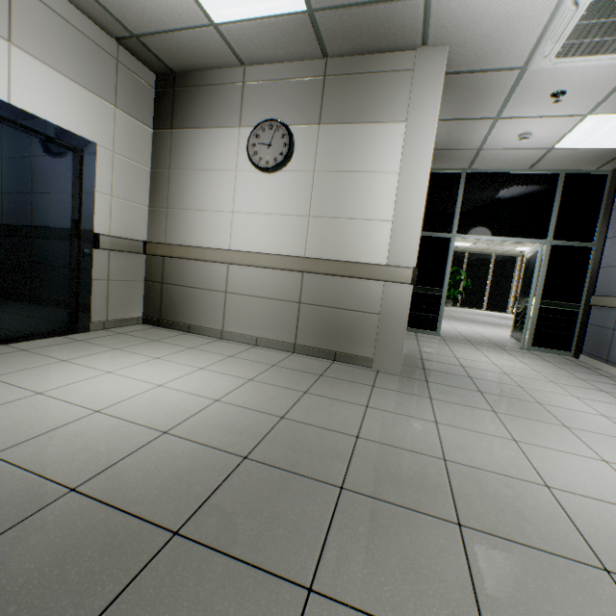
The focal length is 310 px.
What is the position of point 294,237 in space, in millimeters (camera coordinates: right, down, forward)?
(-163, -828, 3605)

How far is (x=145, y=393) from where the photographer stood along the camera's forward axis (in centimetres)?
218

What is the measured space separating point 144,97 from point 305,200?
2520 millimetres

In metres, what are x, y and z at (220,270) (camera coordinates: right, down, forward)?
(-1.11, -0.47, 3.93)

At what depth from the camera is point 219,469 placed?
1459mm

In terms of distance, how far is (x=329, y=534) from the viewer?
3.80 feet

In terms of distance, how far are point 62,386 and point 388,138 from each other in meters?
3.61

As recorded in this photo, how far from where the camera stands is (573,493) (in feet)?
5.19

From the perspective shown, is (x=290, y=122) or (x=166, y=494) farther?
(x=290, y=122)

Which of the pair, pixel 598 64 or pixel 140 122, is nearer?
pixel 598 64

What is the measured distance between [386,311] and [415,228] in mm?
907

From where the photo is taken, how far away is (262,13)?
285 cm

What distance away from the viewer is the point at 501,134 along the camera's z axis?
4500 millimetres

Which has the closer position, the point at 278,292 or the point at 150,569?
the point at 150,569

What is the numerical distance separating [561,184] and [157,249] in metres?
6.83

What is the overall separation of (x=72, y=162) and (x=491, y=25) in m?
4.28

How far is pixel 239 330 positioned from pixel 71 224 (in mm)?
2166

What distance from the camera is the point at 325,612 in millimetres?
890

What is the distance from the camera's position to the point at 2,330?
2.93 metres

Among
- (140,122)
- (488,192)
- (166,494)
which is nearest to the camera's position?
(166,494)

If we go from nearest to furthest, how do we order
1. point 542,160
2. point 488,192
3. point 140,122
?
point 140,122, point 542,160, point 488,192

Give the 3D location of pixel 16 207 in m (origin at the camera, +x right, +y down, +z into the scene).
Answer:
(-2.74, -0.95, 2.90)

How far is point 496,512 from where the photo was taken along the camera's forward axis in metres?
1.38
